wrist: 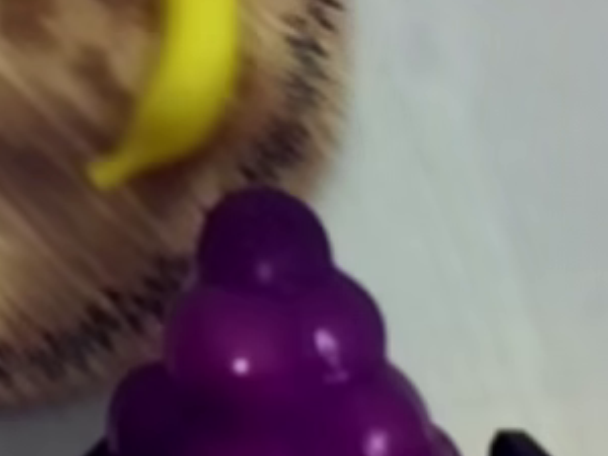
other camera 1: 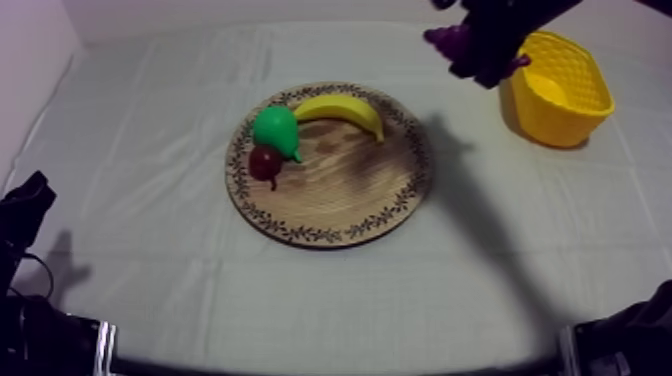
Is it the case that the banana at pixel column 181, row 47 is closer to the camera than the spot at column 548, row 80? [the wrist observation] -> Yep.
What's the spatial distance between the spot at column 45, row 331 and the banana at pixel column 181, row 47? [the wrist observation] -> About 12 centimeters.
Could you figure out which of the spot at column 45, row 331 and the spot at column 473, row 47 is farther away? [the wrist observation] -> The spot at column 473, row 47.
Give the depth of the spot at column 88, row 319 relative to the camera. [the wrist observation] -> About 29 centimeters.
